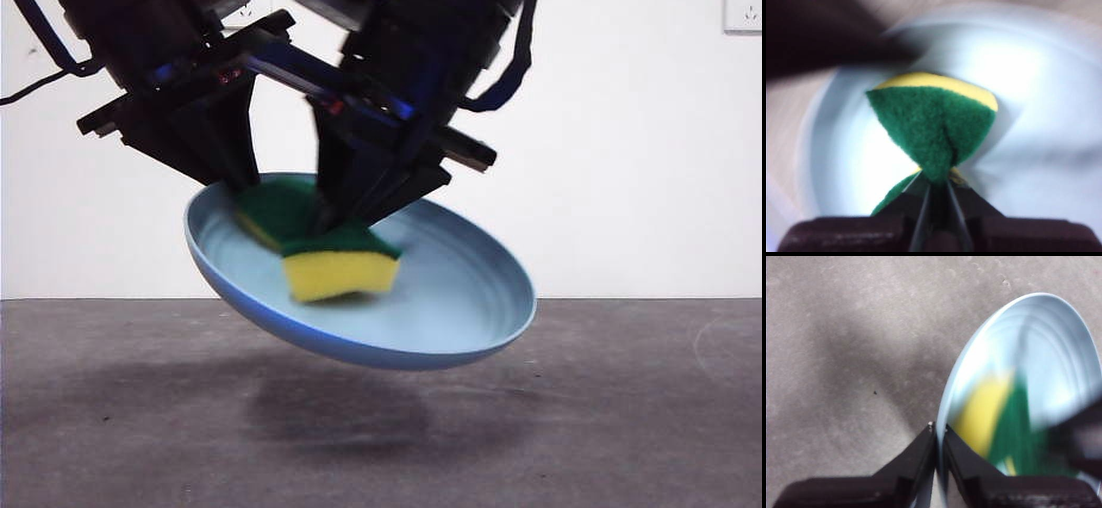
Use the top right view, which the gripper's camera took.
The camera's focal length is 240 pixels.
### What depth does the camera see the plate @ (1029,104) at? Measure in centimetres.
19.0 centimetres

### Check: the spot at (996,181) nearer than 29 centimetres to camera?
Yes

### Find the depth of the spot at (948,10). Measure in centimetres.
19.5 centimetres

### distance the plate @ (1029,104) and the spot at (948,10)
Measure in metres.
0.101 metres

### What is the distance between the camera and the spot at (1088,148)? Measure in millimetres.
178 millimetres

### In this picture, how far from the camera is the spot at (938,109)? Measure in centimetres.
13.2 centimetres

